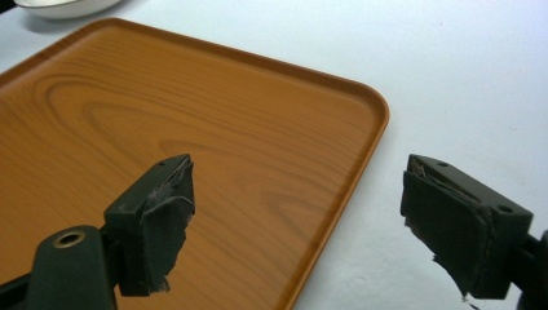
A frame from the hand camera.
Can you tell how far the tray at (160, 97) is from the camera in centimetres?
26.4 cm or so.

From this vantage point, how far off is pixel (524, 125) in centimetres?
I'd estimate 20.3 cm.

Pixel (39, 123) — depth in centimetres?
It's about 26.2 cm away.

Quick one: depth of pixel (284, 199) in centimetres?
About 18.5 cm.

